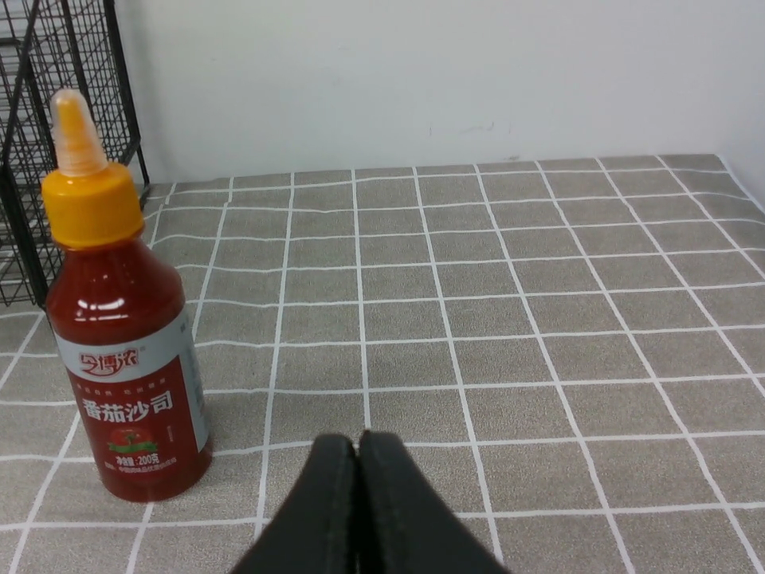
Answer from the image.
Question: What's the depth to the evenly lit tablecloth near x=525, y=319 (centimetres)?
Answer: 42.4 cm.

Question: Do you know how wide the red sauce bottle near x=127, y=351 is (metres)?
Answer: That'd be about 0.051 m.

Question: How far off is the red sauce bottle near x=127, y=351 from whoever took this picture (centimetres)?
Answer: About 27.8 cm.

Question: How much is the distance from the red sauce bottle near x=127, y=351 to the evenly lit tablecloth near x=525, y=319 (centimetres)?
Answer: Looks like 24.1 cm.

